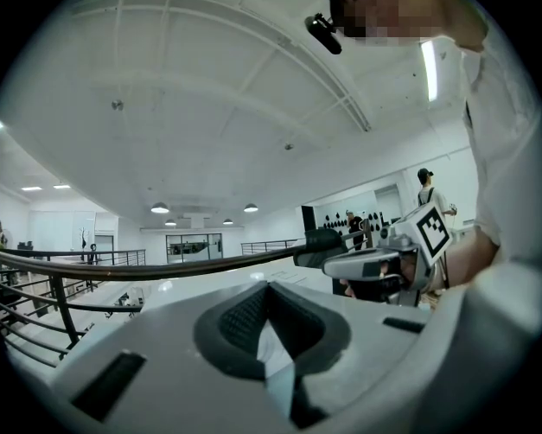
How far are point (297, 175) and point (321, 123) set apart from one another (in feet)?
6.923

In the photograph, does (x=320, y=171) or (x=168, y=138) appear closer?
(x=168, y=138)

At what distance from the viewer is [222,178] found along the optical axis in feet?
15.047

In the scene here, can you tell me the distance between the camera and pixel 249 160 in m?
3.968

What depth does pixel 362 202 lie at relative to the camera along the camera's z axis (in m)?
4.642

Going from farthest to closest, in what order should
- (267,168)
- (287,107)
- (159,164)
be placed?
(267,168) > (159,164) > (287,107)

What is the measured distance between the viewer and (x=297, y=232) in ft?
18.367

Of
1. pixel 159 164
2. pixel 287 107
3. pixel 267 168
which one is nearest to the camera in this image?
pixel 287 107

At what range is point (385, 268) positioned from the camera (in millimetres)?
143

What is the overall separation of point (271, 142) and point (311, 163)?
5.388 ft

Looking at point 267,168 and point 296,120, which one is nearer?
point 296,120

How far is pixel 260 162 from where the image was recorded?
4159 mm

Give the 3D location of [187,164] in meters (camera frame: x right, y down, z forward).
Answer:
(-2.575, -1.610, 3.447)

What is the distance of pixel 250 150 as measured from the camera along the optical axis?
355.6 centimetres

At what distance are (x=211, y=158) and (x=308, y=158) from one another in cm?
319.0

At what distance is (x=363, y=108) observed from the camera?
6.567ft

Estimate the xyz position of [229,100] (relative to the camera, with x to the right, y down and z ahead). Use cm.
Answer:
(-78.8, -221.8, 192.9)

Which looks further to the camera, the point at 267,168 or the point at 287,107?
the point at 267,168

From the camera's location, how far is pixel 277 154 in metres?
3.882

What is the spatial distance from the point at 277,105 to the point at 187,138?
2.259 m

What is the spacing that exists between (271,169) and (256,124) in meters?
1.993

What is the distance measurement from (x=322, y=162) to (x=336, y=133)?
1037 mm

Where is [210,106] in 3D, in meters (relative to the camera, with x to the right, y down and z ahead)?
(-1.217, -2.225, 2.019)
